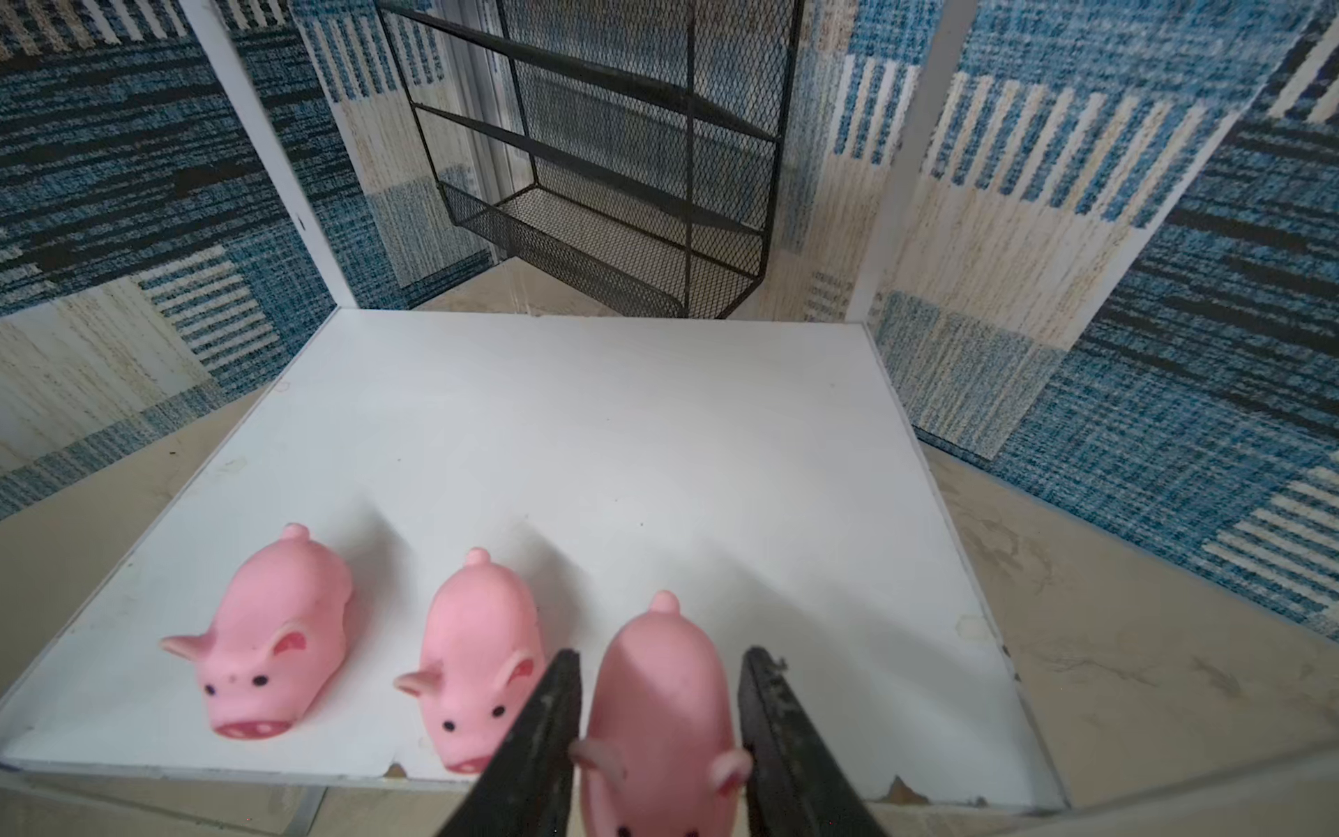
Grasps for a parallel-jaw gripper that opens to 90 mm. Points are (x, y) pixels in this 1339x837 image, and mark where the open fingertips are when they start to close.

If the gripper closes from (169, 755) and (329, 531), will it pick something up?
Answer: Yes

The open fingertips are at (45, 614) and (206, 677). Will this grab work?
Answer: No

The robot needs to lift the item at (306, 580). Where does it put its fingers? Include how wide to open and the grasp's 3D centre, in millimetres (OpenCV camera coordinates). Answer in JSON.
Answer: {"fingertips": [[202, 803], [359, 517]], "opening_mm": 74, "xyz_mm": [-107, 61, 138]}

